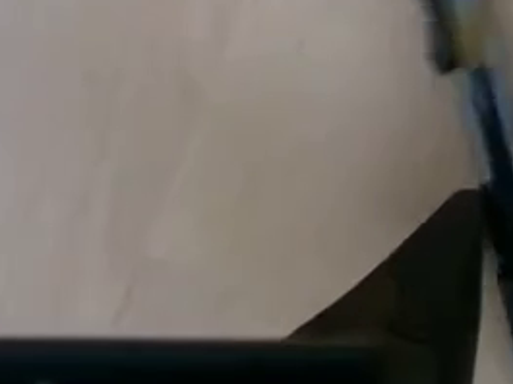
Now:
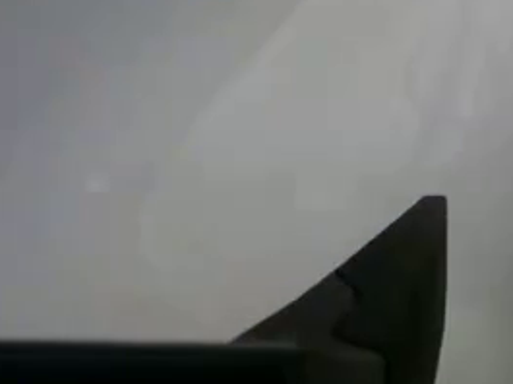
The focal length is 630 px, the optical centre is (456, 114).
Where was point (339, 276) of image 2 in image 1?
on the gripper
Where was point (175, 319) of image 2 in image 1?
out of view
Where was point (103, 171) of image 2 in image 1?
out of view
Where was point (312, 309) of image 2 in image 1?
on the gripper
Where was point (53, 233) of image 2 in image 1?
out of view
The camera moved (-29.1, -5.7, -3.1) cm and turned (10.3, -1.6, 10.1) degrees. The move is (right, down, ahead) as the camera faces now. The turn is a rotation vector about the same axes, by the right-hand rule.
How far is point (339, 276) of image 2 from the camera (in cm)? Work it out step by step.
Same point in image 1: it moves with the camera, so can't triangulate
Estimated depth ≈ 7.2 cm
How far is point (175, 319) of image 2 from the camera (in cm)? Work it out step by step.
Same point in image 1: out of view, so can't triangulate
Estimated depth ≈ 15.9 cm
